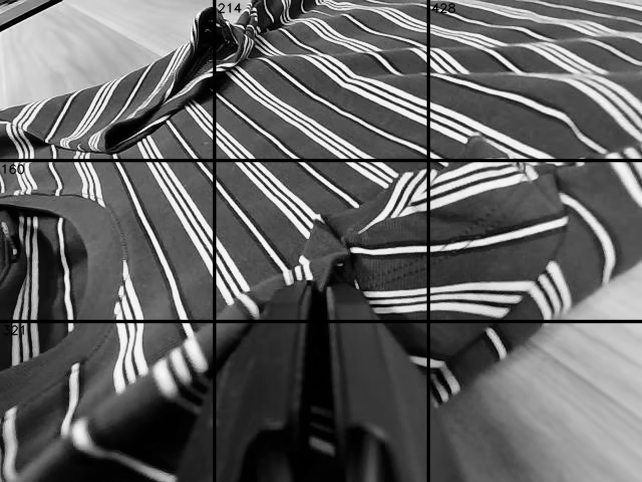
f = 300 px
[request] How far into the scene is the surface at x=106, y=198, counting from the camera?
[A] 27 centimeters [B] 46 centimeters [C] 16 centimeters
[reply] C
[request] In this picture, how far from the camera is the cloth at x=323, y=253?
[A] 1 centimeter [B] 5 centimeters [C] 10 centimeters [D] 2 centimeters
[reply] C
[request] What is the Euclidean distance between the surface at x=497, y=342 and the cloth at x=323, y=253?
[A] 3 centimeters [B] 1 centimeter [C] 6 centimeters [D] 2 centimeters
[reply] C
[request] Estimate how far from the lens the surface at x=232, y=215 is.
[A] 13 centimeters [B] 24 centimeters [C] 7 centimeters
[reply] A
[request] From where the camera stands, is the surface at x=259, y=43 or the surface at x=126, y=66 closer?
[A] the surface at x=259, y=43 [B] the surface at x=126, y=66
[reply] A
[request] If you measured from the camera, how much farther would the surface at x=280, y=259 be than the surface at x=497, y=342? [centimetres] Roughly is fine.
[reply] 3 centimeters
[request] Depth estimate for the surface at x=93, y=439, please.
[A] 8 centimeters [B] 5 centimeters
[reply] A
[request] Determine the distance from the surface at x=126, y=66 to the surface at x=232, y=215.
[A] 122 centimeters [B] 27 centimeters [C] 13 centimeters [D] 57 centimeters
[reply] B
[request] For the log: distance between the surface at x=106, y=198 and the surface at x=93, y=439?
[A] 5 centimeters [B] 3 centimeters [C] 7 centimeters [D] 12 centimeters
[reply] D
